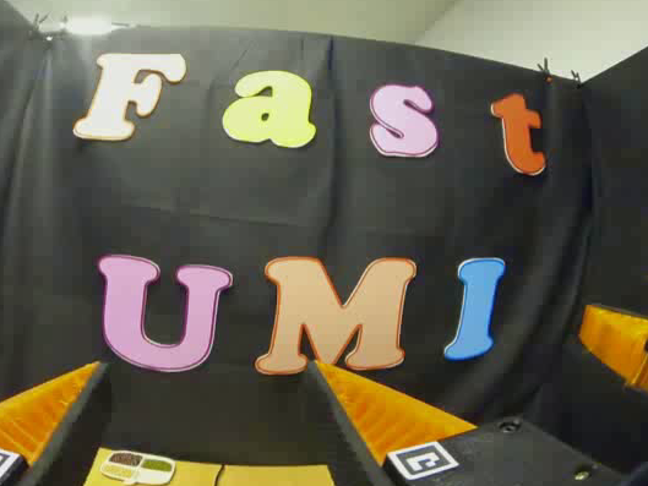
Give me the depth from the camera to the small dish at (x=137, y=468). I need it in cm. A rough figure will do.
68 cm.
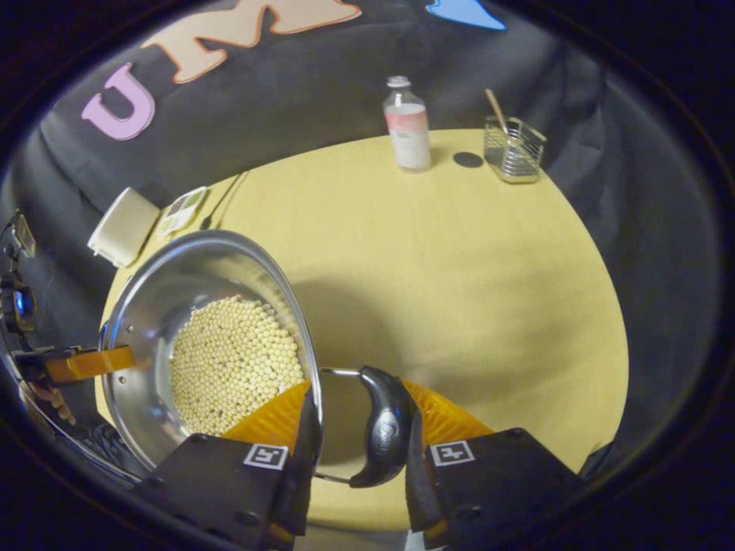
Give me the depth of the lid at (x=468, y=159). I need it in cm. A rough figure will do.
40 cm.
